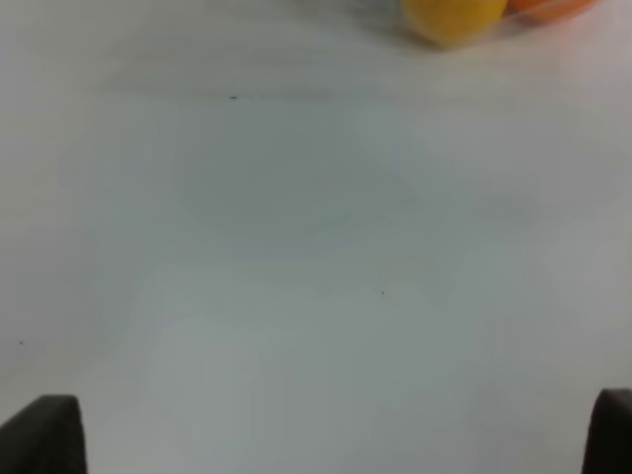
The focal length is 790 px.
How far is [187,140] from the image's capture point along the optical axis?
1.422ft

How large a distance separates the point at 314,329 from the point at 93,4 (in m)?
0.279

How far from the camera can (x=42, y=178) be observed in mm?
411

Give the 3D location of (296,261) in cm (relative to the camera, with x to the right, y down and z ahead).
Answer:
(-1.0, 1.2, 38.3)

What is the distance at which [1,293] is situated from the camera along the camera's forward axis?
364 millimetres

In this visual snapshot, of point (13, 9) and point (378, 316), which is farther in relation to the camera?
point (13, 9)

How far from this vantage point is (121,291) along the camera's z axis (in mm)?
367

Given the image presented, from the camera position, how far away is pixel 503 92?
47.2 centimetres

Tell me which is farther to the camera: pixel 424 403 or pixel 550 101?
pixel 550 101

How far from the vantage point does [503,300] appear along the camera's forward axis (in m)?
0.374

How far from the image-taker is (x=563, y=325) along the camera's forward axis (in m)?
0.367

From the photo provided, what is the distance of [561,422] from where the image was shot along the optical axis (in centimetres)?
33.4

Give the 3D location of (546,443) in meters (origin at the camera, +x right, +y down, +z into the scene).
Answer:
(0.095, 0.085, 0.328)

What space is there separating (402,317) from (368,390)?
0.139 ft

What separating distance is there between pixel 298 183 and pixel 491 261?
0.349 ft

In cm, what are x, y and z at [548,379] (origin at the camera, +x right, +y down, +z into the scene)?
(10.2, 6.2, 34.8)

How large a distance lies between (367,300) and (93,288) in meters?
0.127

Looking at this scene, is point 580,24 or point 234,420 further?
point 580,24

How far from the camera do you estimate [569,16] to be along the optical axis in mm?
517

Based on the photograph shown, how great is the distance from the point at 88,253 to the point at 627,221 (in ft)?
0.888
